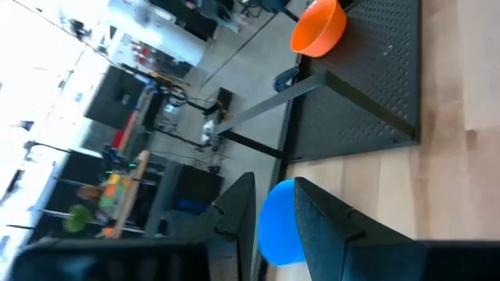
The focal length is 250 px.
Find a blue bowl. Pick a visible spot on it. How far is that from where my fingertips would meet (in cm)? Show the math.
Where the fingertips would meet: pixel (275, 187), depth ~ 11.0 cm
Blue bowl: pixel (278, 237), depth ~ 39.4 cm
Ahead = object depth - fingertip depth = 39.4 - 11.0 = 28.4 cm
Right of the fingertips ~ 3.1 cm
Down from the fingertips ~ 12.9 cm
Total distance = sqrt(ahead**2 + right**2 + down**2) = sqrt(28.4**2 + 3.1**2 + 12.9**2) = 31.3 cm
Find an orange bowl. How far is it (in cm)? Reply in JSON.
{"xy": [316, 18], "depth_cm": 51.8}
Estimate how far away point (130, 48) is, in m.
4.438
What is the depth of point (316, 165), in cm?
40.7
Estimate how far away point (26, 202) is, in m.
3.162
